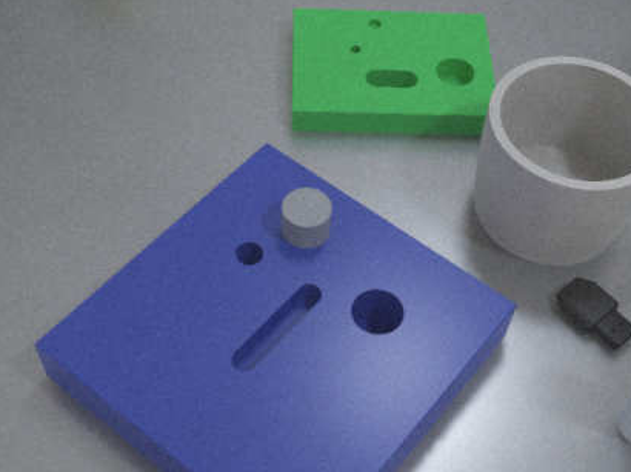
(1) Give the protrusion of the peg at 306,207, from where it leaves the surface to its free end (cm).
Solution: 1.3
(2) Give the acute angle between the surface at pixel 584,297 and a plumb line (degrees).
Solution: 89
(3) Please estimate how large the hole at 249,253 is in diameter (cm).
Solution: 1.1
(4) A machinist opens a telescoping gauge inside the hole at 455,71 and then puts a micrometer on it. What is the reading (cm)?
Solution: 1.8
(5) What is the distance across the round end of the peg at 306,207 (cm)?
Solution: 1.9
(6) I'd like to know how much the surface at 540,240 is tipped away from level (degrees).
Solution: 85
